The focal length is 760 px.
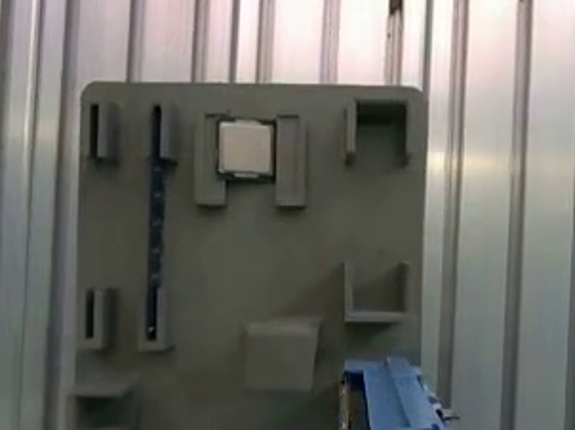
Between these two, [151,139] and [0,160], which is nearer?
[151,139]

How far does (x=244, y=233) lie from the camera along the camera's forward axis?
0.458 m

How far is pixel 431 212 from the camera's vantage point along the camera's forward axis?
46.0cm

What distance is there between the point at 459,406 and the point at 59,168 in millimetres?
286

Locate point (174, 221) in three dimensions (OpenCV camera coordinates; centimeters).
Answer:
(-6.7, 0.4, 46.3)

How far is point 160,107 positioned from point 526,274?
0.240 m

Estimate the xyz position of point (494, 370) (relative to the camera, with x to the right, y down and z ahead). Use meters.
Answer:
(0.126, 0.095, 0.450)

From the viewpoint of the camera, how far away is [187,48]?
479 millimetres

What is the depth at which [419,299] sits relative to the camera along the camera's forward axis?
45.2cm

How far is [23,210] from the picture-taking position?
0.480m

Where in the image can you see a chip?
(248, 147)

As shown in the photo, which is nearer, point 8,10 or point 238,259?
point 238,259

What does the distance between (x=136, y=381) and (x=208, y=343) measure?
4.8cm

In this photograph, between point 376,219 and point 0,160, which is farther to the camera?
point 0,160

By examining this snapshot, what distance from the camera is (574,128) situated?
1.503 ft

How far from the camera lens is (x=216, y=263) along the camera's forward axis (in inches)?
18.05

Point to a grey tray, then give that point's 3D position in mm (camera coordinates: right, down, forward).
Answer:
(250, 265), at (-22, 31, 457)

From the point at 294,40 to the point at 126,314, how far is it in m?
0.196

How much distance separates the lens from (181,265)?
46.0 centimetres
